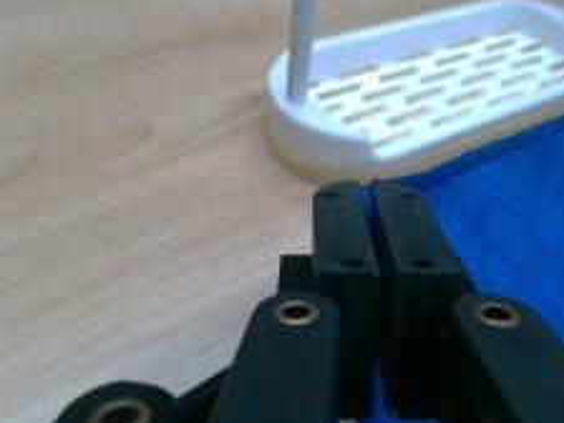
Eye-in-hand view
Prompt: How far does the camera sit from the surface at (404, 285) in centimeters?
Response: The surface at (404, 285) sits about 7.8 centimeters away.

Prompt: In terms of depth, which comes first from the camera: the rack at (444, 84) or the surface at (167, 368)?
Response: Going with the surface at (167, 368).

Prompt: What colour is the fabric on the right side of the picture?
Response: Bright blue

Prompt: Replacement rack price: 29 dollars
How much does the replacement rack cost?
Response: 29 dollars

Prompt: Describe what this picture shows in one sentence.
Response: A closed black gripper is held over a light wooden surface, with a blue cloth beside it and a white slotted rack with an upright post behind.

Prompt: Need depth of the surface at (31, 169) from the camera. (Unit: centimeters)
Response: The surface at (31, 169) sits about 20.2 centimeters away.

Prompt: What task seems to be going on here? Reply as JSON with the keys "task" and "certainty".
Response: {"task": "possibly handling the blue cloth near the white rack", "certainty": "low"}

